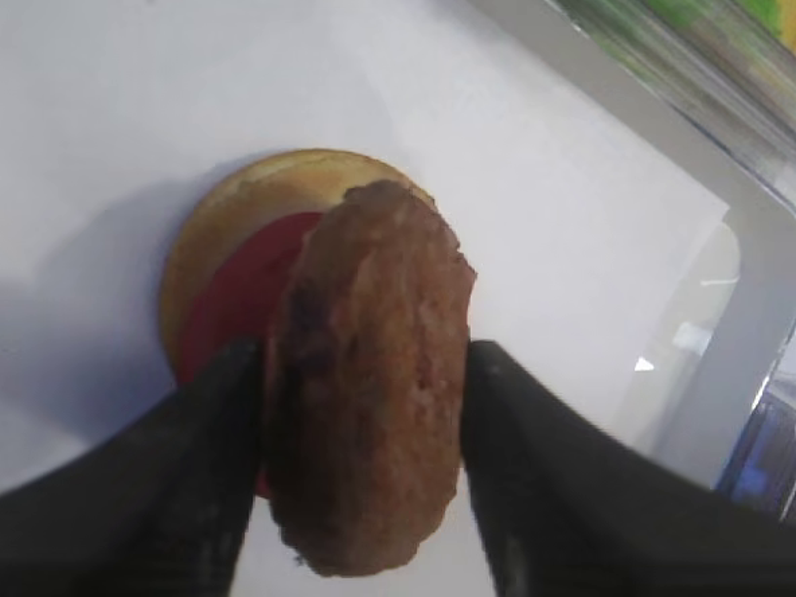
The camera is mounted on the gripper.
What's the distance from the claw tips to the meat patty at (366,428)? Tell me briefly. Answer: The distance from the fingertips to the meat patty at (366,428) is 20 mm.
